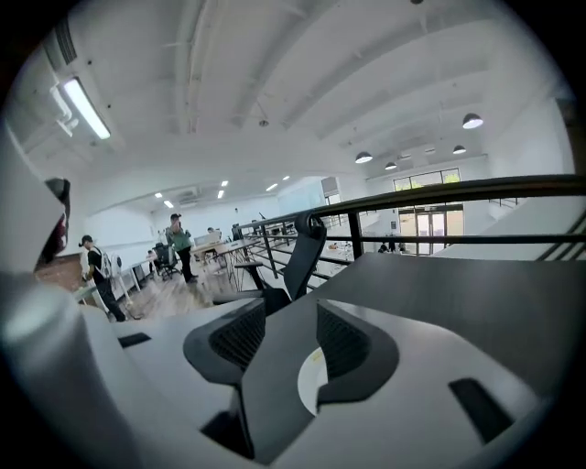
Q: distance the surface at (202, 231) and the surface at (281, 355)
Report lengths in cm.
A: I'd say 806.1 cm.
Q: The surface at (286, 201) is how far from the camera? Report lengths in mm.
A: Close to 6440 mm.
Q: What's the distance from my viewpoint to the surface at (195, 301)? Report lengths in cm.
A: Around 185.9 cm.
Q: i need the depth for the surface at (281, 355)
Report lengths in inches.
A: Around 7.9 in.
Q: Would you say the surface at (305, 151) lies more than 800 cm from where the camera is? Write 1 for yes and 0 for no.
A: 0
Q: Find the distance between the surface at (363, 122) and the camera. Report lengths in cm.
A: About 371.6 cm.
